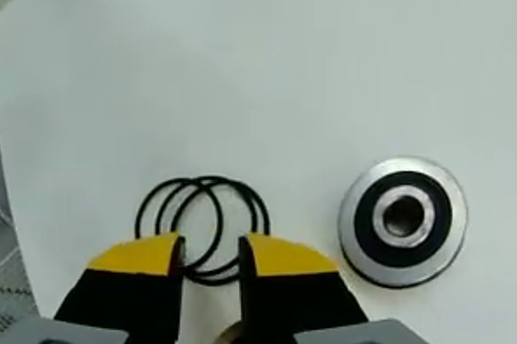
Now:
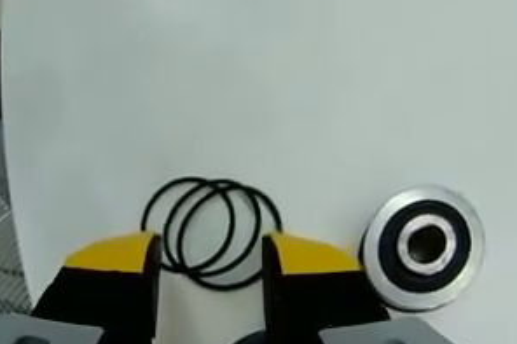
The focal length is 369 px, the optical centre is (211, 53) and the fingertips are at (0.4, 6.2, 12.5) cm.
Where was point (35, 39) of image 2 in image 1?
[25, 65]
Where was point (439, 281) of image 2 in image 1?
[422, 254]
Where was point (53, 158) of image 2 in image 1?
[48, 174]
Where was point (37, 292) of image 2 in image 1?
[51, 304]
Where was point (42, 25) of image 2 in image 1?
[31, 51]
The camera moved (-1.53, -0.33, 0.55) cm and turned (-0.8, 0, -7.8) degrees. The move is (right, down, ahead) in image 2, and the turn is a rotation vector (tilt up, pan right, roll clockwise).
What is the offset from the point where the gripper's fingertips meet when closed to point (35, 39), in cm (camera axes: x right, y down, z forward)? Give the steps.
Same point in image 1: (25, 65)
Lens distortion: too large to triangulate
Estimated depth ~ 30.7 cm
Right of the camera ~ -15.8 cm
Down from the camera ~ -1.2 cm
From the fingertips = (right, down, depth) - fingertips = (-15.8, -1.2, 30.7) - (0.4, 6.2, 12.5) = (-16.2, -7.4, 18.2) cm
Between the fingers? no
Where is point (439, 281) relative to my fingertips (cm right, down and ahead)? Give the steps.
Same point in image 1: (422, 254)
Lens distortion: too large to triangulate
Estimated depth ~ 7.9 cm
Right of the camera ~ 6.9 cm
Down from the camera ~ 6.9 cm
From the fingertips = (right, down, depth) - fingertips = (6.9, 6.9, 7.9) - (0.4, 6.2, 12.5) = (6.5, 0.7, -4.6) cm
Between the fingers? no
